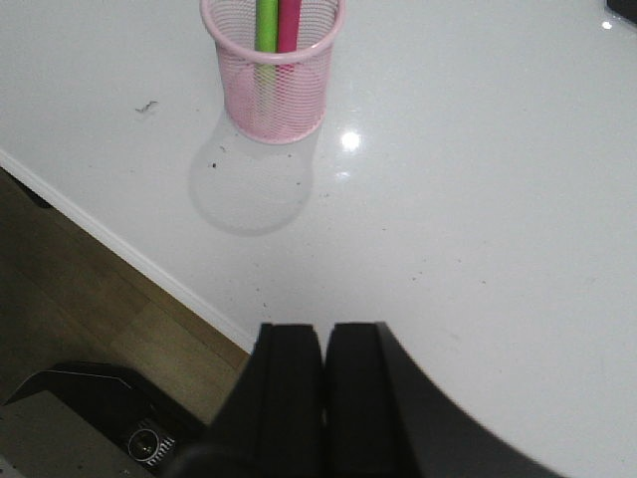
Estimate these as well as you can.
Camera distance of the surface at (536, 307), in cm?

34.4

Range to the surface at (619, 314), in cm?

34.5

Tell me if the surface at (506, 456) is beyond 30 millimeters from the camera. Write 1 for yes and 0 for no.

1

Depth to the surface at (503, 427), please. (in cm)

31.3

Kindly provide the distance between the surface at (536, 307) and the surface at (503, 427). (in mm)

85

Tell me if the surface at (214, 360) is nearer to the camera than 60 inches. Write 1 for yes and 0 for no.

1

